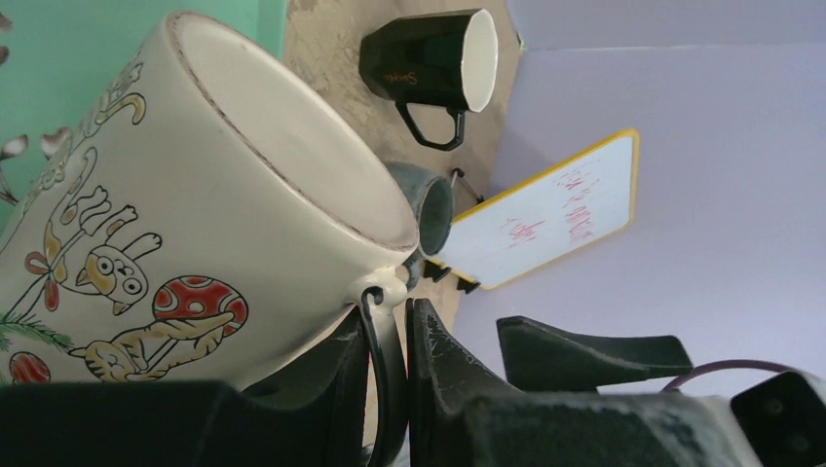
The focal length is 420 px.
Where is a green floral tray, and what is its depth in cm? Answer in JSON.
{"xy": [70, 41], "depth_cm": 19.8}
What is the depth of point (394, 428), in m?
0.107
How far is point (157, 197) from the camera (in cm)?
9.5
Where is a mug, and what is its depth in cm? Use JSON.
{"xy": [429, 58], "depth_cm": 34.6}
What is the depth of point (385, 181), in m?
0.175
